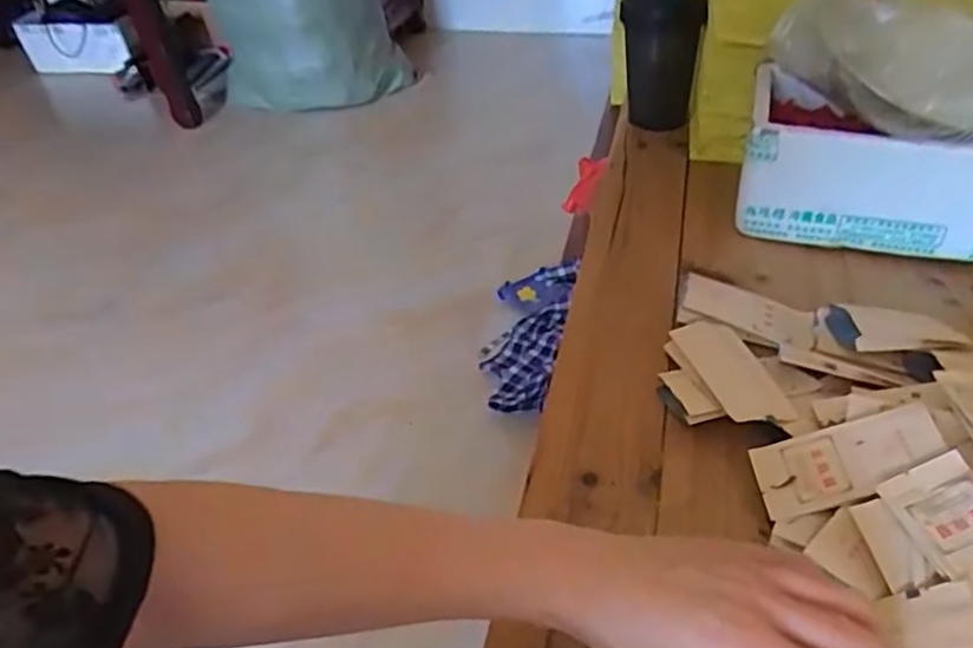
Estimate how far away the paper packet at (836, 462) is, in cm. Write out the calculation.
Endpoints: (758, 489), (941, 434)
Actual size ~ 11.7 cm
Apparent size = sqrt((941 - 758)**2 + (489 - 434)**2) = 191 px
Focal length ~ 710 px
Distance = focal length * actual size / apparent size = 710 * 11.7 / 191 = 43.5 cm
